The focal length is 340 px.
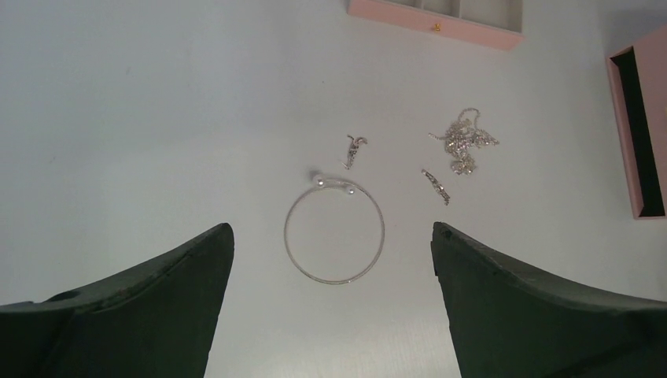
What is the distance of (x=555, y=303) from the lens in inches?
2.60

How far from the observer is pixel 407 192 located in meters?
0.391

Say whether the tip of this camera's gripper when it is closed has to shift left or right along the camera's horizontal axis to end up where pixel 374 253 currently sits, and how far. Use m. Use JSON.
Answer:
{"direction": "right", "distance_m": 0.045}

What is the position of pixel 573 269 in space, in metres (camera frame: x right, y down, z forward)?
(0.295, 0.098, 0.415)

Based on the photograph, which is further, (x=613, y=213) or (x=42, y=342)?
(x=613, y=213)

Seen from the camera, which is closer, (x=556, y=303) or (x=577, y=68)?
(x=556, y=303)

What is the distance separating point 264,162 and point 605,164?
441 millimetres

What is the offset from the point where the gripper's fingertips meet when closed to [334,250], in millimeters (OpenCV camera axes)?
(1, 47, 218)

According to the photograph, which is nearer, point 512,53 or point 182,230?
point 182,230

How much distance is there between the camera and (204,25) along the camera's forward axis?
1.232 feet

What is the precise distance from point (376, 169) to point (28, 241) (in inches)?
13.91

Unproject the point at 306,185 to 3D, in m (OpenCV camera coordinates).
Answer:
(-0.032, -0.005, 0.372)

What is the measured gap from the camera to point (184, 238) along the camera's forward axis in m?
0.343

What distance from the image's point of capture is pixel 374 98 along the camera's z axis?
1.309 ft

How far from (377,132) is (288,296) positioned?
20.7 centimetres

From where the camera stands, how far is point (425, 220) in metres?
0.390

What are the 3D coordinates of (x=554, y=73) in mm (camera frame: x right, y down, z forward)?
(295, -156, 449)

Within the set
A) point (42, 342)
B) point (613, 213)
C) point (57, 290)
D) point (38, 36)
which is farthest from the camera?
point (613, 213)

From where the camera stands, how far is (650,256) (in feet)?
1.433

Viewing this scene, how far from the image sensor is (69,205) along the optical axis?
0.329 metres

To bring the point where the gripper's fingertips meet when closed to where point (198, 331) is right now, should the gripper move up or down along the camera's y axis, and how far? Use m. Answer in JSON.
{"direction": "down", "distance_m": 0.029}

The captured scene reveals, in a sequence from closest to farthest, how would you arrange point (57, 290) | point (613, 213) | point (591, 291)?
1. point (591, 291)
2. point (57, 290)
3. point (613, 213)

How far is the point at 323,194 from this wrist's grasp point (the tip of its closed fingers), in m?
0.225

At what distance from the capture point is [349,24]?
406 millimetres

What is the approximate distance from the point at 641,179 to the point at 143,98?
612 mm

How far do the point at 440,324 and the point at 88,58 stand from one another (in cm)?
47.5
